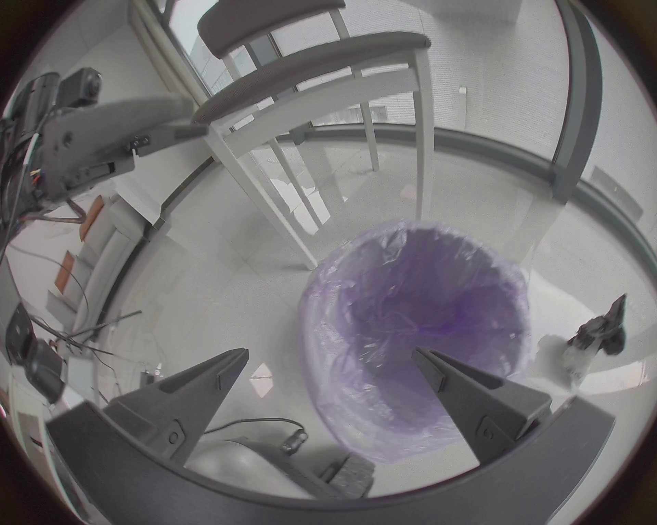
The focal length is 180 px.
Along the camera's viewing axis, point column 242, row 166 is 27 centimetres out.
